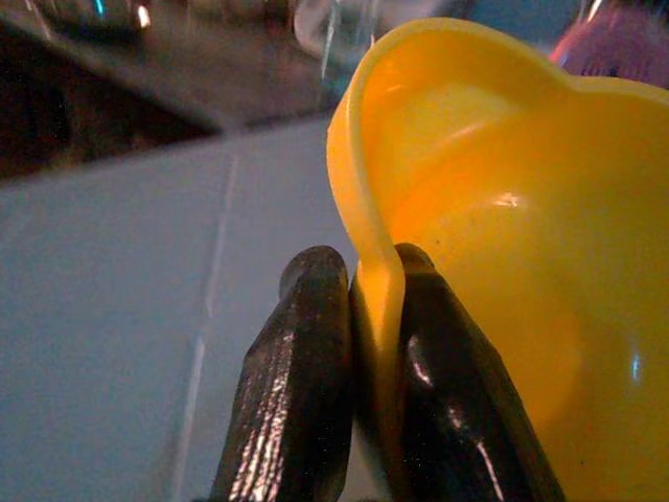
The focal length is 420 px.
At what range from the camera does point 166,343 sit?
16.2cm

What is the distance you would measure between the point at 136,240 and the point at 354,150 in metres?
0.173

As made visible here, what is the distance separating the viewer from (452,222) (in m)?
0.135

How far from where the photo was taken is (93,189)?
0.237 meters

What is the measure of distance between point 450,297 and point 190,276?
15.5 cm

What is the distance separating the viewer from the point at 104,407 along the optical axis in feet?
0.447

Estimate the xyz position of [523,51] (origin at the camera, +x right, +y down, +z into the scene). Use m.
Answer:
(0.047, -0.048, 0.106)

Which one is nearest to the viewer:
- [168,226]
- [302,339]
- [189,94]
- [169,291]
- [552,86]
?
[302,339]

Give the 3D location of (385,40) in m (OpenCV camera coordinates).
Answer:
(0.010, -0.039, 0.081)

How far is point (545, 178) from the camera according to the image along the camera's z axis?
13.5 cm

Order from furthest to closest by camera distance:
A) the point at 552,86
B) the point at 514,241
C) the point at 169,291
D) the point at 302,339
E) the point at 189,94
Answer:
1. the point at 189,94
2. the point at 169,291
3. the point at 514,241
4. the point at 552,86
5. the point at 302,339

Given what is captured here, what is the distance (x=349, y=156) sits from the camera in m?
0.070

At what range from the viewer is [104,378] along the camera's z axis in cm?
14.5

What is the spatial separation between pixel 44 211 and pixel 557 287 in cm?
23.2

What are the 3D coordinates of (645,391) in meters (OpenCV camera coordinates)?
(0.092, 0.044, 0.125)

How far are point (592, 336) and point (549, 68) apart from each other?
3.21 inches

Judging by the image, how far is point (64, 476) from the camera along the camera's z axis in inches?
4.64

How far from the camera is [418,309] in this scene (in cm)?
6.5

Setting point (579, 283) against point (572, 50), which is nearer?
point (579, 283)

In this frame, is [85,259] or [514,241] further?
[85,259]

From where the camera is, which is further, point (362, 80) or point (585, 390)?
point (585, 390)

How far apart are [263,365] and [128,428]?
99 millimetres

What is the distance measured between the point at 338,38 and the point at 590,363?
556mm
